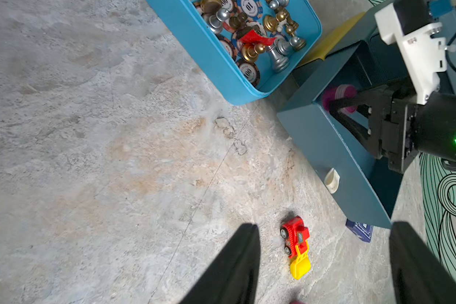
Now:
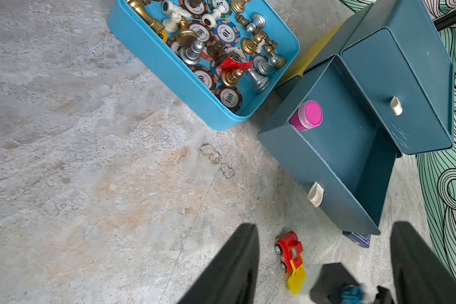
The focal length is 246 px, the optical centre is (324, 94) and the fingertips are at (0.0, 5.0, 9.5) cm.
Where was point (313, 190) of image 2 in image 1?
[330, 175]
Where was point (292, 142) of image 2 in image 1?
[316, 123]
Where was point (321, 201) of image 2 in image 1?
[337, 188]
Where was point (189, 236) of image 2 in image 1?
[198, 208]
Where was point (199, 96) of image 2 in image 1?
[221, 65]
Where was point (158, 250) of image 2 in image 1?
[167, 219]
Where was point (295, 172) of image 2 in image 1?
[312, 155]
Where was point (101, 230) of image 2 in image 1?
[112, 191]
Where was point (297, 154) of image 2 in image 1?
[318, 137]
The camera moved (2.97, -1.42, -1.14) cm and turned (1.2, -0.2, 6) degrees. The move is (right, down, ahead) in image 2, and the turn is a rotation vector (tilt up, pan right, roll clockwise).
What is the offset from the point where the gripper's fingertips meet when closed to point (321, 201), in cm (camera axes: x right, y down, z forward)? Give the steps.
In image 1: (337, 188)
Lens distortion: small
With the camera's turn undone = (337, 188) rotated by (-1.2, 0.2, -6) degrees = (348, 192)
Disparity in x = 348 - 321 = 27 px
Pixels from centre = 348 - 324 = 24 px
Depth = (focal length * move right - pixels from centre * move ahead) / disparity = (246 * 2.97 - 24 * (-1.14)) / 27 = (730.62 - (-27.36)) / 27 = 757.98 / 27 = 28.1 cm
Right of the camera ≈ -0.4 cm
Down from the camera ≈ 11.4 cm
From the fingertips = (right, down, depth) - fingertips = (-0.4, 11.4, 28.1) - (0.0, 5.0, 9.5) = (-0.4, 6.4, 18.6) cm
Is that point where the fingertips would close? no
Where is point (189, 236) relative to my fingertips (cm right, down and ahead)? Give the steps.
In image 1: (198, 208)
Lens distortion: small
With the camera's turn undone = (198, 208) rotated by (-1.2, 0.2, -6) degrees = (211, 227)
Disparity in x = 211 - 189 = 22 px
Pixels from centre = 211 - 324 = -113 px
Depth = (focal length * move right - pixels from centre * move ahead) / disparity = (246 * 2.97 - (-113) * (-1.14)) / 22 = (730.62 - 128.82) / 22 = 601.8 / 22 = 27.4 cm
Right of the camera ≈ -15.0 cm
Down from the camera ≈ 14.7 cm
From the fingertips = (right, down, depth) - fingertips = (-15.0, 14.7, 27.4) - (0.0, 5.0, 9.5) = (-15.0, 9.7, 17.9) cm
Is that point where the fingertips would close? no
